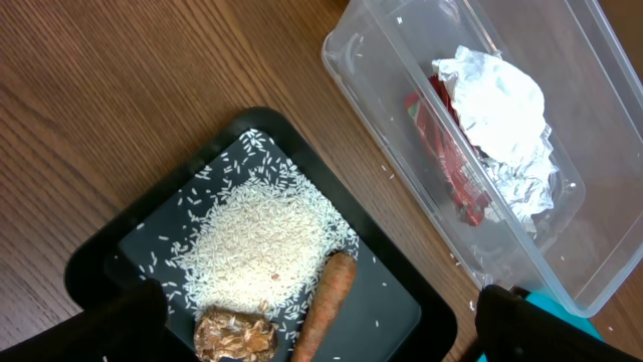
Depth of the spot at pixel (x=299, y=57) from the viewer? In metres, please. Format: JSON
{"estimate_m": 0.298}
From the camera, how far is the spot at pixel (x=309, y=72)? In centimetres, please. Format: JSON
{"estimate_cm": 30.0}
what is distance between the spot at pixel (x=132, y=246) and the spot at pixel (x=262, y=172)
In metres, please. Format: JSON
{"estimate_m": 0.116}
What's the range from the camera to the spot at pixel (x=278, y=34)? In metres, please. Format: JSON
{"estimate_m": 0.293}
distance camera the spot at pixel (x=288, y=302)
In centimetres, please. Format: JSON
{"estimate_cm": 28.3}
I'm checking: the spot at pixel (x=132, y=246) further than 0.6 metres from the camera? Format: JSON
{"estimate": false}
